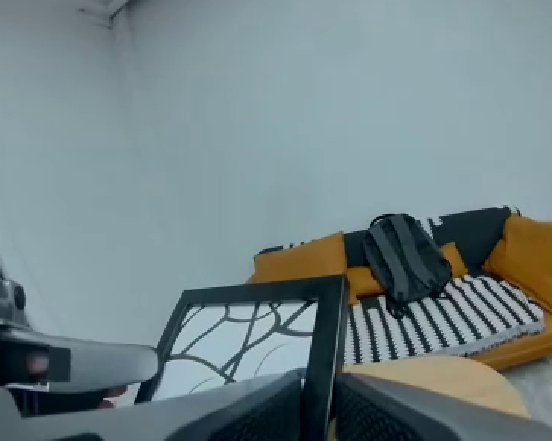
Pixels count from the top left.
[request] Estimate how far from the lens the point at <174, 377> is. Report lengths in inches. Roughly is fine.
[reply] 5
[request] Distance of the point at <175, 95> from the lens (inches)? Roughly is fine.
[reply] 55
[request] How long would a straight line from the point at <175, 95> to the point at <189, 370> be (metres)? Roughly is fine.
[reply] 1.68
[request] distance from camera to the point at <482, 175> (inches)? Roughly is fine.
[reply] 37
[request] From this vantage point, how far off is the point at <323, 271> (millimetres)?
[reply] 1064
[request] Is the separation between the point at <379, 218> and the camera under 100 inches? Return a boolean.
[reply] true
